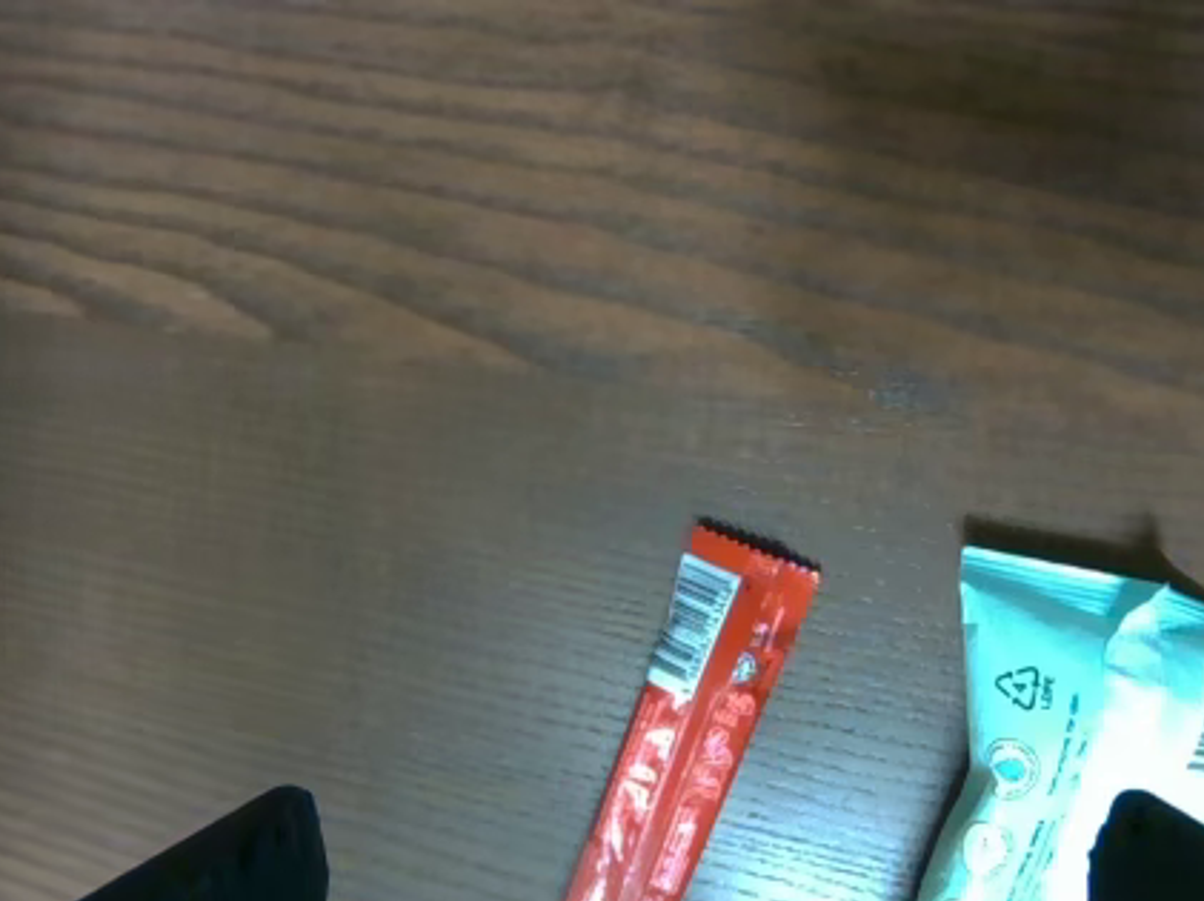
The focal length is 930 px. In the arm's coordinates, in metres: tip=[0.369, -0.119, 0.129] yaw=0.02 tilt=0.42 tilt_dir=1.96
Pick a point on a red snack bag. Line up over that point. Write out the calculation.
Red snack bag: at (744, 584)
Where the gripper would land: (782, 618)
Error right in the image ≈ -0.010 m
Error up in the image ≈ 0.008 m
Image right, in the arm's axes = (cos(yaw), sin(yaw)) = (cos(0.02), sin(0.02)) = (1.000, 0.020)
Image up, in the arm's axes = (-sin(yaw), cos(yaw)) = (-0.020, 1.000)
Move = error right · image right + error up · image up = -0.010 · (1.000, 0.020) + 0.008 · (-0.020, 1.000) = (-0.010, 0.008) m
New position = tip + move = (0.369, -0.119) + (-0.010, 0.008) = (0.359, -0.111) m
Length of the move = √((-0.010)² + 0.008²) = 0.013 m
Lined up before moving (within 0.02 m)? 0.013 < 0.02, so yes
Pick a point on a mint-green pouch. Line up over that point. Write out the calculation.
Mint-green pouch: at (1153, 690)
Where the gripper would land: (782, 618)
Error right in the image ≈ 0.080 m
Error up in the image ≈ -0.009 m
Image right, in the arm's axes = (cos(yaw), sin(yaw)) = (cos(0.02), sin(0.02)) = (1.000, 0.020)
Image up, in the arm's axes = (-sin(yaw), cos(yaw)) = (-0.020, 1.000)
Move = error right · image right + error up · image up = 0.080 · (1.000, 0.020) + (-0.009) · (-0.020, 1.000) = (0.080, -0.007) m
New position = tip + move = (0.369, -0.119) + (0.080, -0.007) = (0.449, -0.126) m
Length of the move = √(0.080² + (-0.007)²) = 0.080 m
Lined up before moving (within 0.02 m)? 0.080 ≥ 0.02, so no
